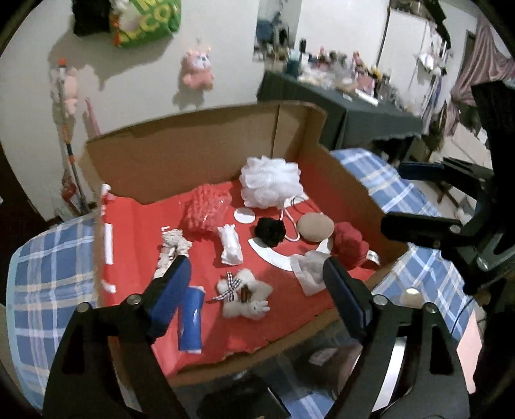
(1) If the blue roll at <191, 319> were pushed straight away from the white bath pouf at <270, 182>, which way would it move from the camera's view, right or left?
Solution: Left
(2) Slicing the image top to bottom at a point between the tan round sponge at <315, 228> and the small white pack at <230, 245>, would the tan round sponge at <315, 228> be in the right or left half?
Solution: Right
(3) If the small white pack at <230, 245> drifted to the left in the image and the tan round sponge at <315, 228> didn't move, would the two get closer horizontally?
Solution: No
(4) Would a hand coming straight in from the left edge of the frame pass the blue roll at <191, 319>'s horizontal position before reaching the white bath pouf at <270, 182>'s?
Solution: Yes
